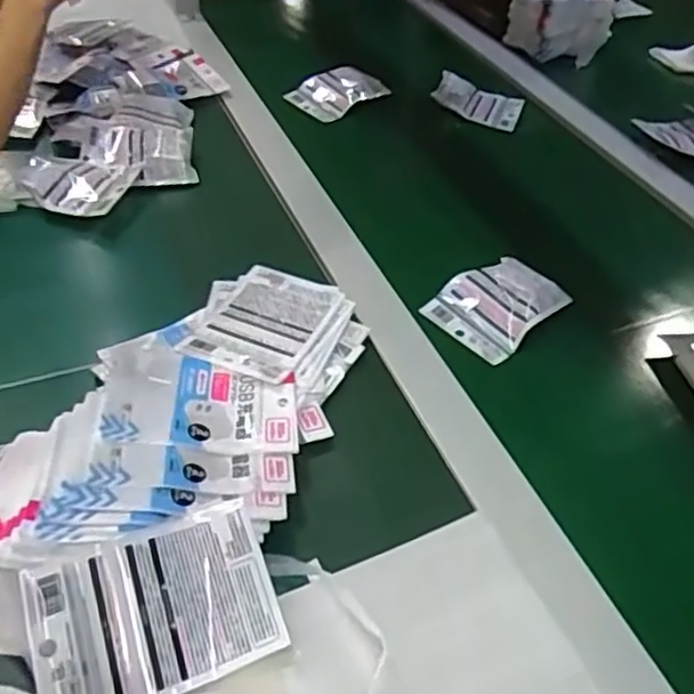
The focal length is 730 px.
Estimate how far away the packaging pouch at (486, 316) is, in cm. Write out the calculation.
Edges: (457, 341), (533, 269)
Actual size ≈ 10.5 cm
Size in pixels = √((533 − 457)² + (341 − 269)²) = 105 px
Distance = focal length × actual size / size in pixels = 730 × 10.5 / 105 = 73.0 cm
